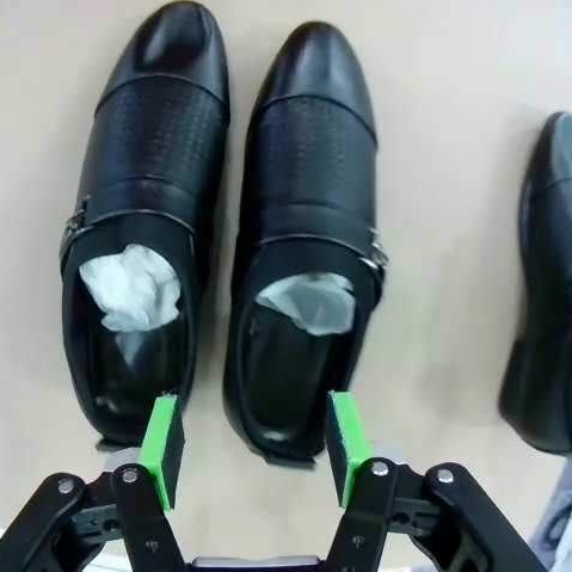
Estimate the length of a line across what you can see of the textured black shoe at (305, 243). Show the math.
Actual size ~ 7.5 cm
Endpoints: (238, 236), (380, 251)
Apparent size = sqrt((380 - 238)**2 + (251 - 236)**2) = 143 px
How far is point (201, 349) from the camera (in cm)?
29.6
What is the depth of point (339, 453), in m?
0.119
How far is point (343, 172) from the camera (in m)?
0.224
